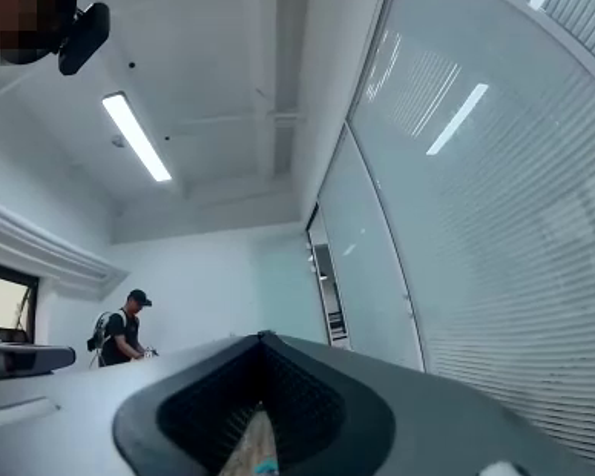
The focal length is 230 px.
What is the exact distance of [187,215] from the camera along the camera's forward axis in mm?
3420

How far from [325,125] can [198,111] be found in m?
1.580

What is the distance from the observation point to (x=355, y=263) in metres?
1.830

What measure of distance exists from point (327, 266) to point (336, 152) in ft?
6.223

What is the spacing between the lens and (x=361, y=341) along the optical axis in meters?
1.853

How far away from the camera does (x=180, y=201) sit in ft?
11.487

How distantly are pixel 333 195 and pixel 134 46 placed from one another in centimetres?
238.2

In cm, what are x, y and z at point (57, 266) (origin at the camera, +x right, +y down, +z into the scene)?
(-286.8, 40.9, 192.4)

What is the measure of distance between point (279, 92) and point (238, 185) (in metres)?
1.711

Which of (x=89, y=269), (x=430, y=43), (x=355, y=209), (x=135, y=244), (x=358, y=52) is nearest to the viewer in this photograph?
(x=430, y=43)

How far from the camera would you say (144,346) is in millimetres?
2669

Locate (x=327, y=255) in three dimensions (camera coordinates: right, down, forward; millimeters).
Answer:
(446, 263, 3451)

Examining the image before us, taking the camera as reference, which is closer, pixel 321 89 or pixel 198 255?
pixel 321 89

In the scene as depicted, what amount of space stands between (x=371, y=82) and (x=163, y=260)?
338.4cm

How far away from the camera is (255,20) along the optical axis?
150.4 cm

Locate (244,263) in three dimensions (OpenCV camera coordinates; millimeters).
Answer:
(-751, 369, 3236)

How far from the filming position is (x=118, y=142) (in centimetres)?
178.8

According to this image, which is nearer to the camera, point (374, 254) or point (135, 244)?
point (374, 254)

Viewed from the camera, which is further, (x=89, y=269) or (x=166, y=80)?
(x=89, y=269)

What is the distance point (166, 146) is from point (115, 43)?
1.505 meters

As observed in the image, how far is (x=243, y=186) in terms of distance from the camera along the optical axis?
3713mm

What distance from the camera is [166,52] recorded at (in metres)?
1.592

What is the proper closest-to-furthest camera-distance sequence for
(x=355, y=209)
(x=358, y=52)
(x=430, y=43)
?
(x=430, y=43)
(x=358, y=52)
(x=355, y=209)
